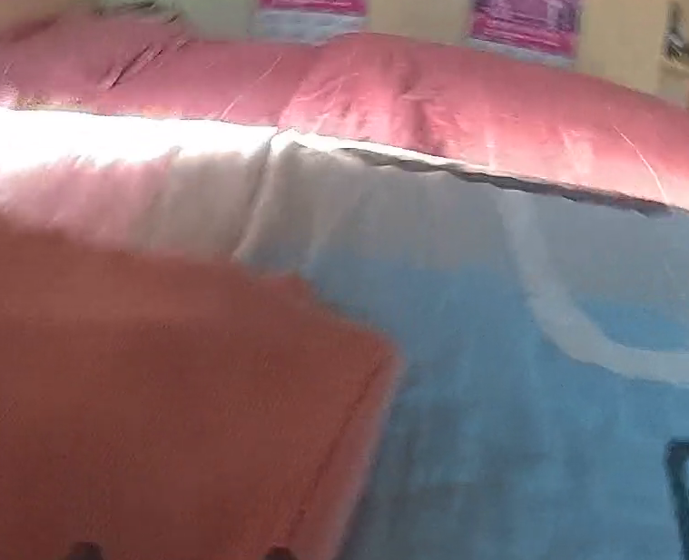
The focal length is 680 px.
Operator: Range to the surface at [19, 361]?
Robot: 20.5 centimeters
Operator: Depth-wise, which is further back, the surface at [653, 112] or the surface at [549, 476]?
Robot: the surface at [653, 112]
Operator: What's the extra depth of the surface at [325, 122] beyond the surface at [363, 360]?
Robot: 88.7 centimeters
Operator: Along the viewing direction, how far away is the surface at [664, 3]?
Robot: 222.0 centimeters
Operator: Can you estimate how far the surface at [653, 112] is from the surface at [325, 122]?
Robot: 94.1 centimeters
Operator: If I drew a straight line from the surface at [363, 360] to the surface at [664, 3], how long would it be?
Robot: 258.6 centimeters
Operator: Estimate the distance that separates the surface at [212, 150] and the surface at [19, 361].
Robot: 24.7 centimeters
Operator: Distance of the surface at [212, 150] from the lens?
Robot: 42.5 centimeters
